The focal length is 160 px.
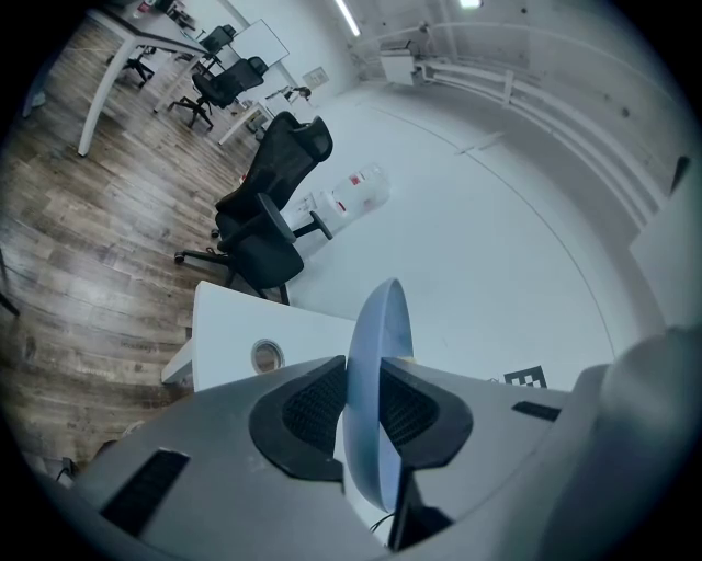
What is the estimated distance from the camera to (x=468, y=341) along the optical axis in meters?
0.780

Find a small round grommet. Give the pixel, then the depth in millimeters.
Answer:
[265,355], 230 millimeters

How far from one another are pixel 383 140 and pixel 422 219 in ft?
4.132

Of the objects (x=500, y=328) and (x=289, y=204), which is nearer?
(x=500, y=328)

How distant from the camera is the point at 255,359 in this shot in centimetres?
20.7

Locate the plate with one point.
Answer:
[373,363]

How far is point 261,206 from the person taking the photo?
0.535 m

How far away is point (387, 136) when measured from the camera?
1.567 meters

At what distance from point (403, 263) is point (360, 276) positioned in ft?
1.016

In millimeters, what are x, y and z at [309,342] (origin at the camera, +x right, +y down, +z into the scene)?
(-100, 143, 343)

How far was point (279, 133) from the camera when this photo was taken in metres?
0.562

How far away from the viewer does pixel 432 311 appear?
91.1 centimetres

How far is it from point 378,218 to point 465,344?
1.054 metres

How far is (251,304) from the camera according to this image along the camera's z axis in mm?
253

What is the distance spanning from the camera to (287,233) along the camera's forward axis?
580 mm

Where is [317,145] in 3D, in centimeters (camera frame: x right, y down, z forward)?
(-21.4, -75.0, 77.5)

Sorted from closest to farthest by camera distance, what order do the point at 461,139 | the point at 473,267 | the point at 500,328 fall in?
the point at 500,328 → the point at 473,267 → the point at 461,139

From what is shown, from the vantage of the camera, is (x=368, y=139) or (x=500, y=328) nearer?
(x=500, y=328)

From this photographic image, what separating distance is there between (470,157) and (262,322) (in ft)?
6.015
